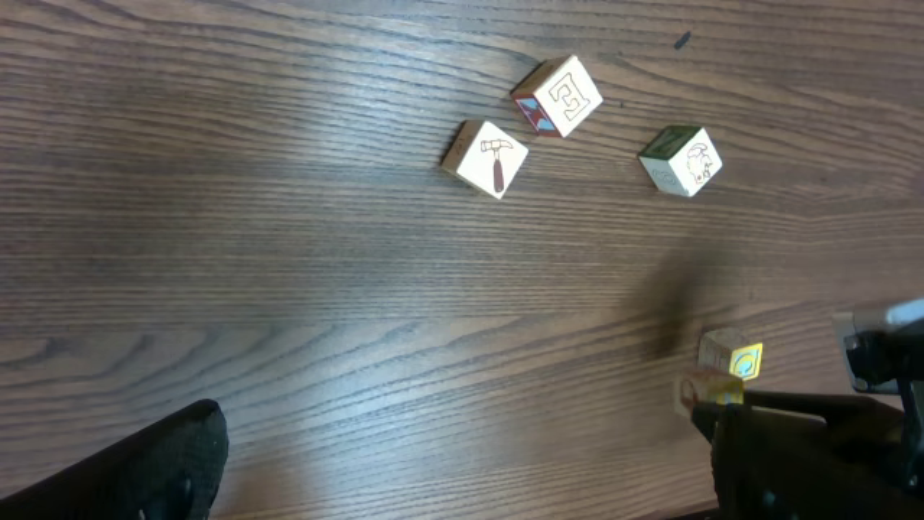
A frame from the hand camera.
If the hammer block at <491, 156> were shoved sideways into the green-sided block at <679, 161>, which side of the hammer block at <491, 156> would take the hit, left or right, as the camera sees it? -> right
From the wrist camera's view, if the gripper slides left, is it moving toward or away from the green-sided block at <679, 161>? -> away from
